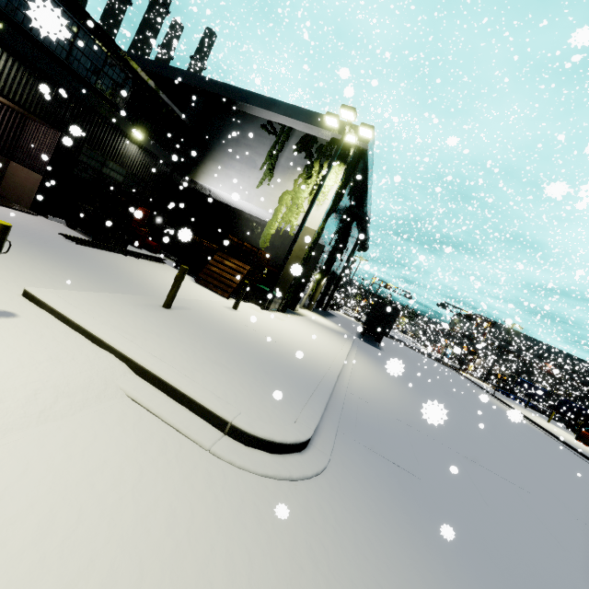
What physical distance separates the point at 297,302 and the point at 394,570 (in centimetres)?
1714

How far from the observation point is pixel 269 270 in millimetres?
21281

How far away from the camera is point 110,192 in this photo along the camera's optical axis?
12523 millimetres

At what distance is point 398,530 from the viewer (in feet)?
12.6

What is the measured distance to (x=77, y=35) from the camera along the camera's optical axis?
11102 mm

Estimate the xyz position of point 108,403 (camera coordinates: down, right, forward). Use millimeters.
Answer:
(1344, -2296, 3629)

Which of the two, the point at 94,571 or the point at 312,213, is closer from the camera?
the point at 94,571

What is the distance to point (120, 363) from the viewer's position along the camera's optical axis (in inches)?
173

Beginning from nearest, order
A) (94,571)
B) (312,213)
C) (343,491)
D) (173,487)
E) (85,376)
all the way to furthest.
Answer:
(94,571), (173,487), (85,376), (343,491), (312,213)

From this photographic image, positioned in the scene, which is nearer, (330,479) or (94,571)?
(94,571)

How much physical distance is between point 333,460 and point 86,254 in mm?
9853

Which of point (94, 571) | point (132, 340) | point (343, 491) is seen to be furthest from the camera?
point (132, 340)

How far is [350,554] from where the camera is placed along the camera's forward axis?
313cm

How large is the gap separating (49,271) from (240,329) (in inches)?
190

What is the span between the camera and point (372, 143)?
15.8 meters

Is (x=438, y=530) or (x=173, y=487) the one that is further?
(x=438, y=530)

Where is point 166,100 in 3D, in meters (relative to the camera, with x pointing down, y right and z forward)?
(-10.00, -6.63, 15.20)

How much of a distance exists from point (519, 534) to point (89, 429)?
7.14 m

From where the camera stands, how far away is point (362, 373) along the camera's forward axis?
1233cm

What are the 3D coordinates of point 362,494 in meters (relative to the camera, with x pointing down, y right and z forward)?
(2.88, 0.97, 4.24)

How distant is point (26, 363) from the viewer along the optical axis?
3.47m

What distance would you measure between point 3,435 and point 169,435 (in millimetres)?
1518

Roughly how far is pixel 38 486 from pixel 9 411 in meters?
0.90
